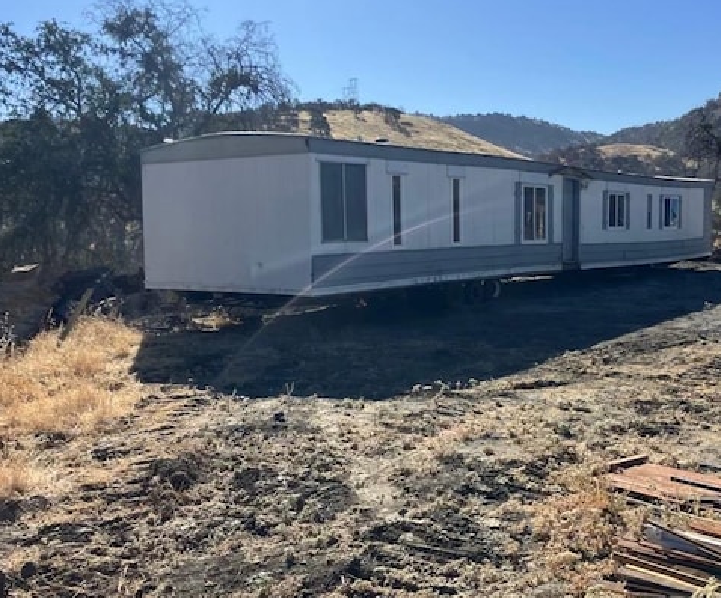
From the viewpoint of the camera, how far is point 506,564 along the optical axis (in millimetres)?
3672

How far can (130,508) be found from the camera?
4551mm

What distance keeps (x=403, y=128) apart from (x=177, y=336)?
3633 centimetres

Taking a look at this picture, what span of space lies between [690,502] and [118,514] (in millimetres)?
2967

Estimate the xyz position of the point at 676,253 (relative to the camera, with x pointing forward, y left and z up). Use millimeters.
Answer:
(20873, -8200, 1175)

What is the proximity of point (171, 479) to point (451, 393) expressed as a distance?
291 centimetres

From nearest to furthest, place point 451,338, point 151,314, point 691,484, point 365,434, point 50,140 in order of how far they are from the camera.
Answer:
point 691,484, point 365,434, point 451,338, point 151,314, point 50,140

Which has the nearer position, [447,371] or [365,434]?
[365,434]

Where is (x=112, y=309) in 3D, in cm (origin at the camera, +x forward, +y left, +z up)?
(1183, 359, -15)

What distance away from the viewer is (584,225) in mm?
16575

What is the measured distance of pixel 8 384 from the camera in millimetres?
7314

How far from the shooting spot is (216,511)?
14.7ft

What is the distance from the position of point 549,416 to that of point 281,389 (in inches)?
100

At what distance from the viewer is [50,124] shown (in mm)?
18338

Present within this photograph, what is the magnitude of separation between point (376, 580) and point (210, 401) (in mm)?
3733

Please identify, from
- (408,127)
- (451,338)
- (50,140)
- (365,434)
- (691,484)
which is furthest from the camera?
(408,127)

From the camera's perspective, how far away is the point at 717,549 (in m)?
3.20

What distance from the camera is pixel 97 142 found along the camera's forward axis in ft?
60.9

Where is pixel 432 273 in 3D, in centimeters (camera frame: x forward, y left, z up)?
(1228, -109, 39)

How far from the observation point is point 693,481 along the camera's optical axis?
14.2 ft

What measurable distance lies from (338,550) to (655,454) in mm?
2296

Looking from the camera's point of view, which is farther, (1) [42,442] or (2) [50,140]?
(2) [50,140]
